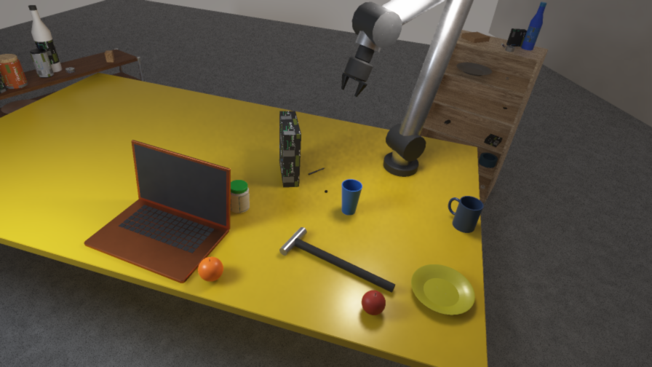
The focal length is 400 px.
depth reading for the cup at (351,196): 1.3 m
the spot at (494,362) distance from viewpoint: 1.7 m
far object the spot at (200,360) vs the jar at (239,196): the spot at (200,360)
